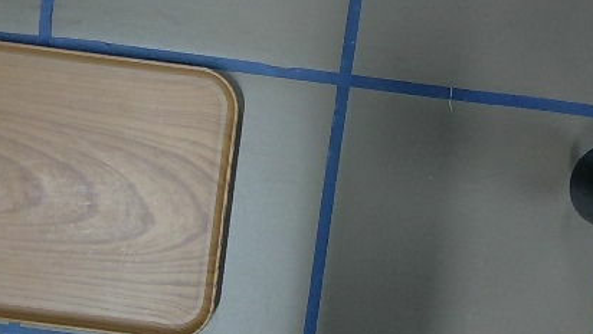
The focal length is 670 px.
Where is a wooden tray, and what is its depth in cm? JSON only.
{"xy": [41, 184], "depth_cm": 53.8}
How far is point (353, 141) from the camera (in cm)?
54.1
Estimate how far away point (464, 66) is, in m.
0.54
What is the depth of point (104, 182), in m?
0.54
